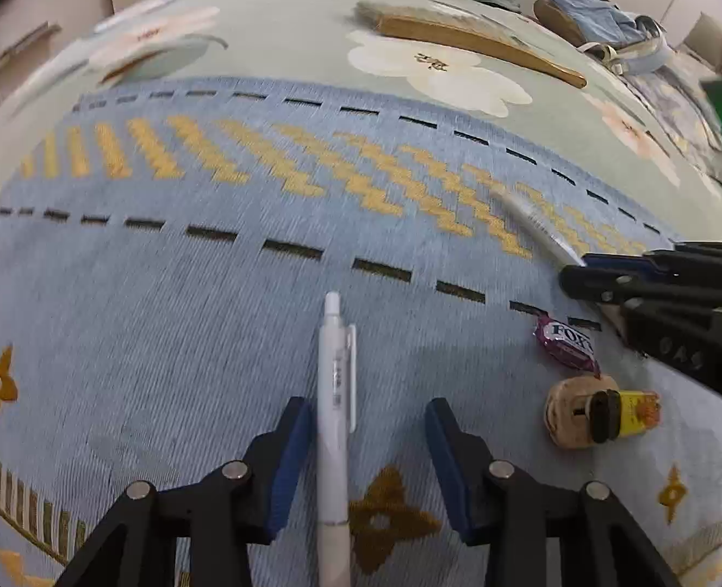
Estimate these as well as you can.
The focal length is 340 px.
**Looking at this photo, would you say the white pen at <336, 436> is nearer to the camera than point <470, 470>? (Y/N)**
N.

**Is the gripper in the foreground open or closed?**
The gripper is open.

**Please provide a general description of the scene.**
A robotic gripper is positioned above a blue textile decorated with yellow zigzags and dark dashed lines, which lies on a pale green floral fabric. Several small items rest on the blue textile, including slender white objects, a purple wrapped sweet and a small tan object beside a black and yellow one. Part of another dark mechanical device extends into view from the right.

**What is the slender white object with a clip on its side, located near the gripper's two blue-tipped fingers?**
It is a white pen.

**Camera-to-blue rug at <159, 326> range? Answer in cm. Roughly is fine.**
12 cm.

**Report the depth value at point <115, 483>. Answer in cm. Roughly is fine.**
9 cm.

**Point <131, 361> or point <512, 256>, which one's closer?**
Point <131, 361>.

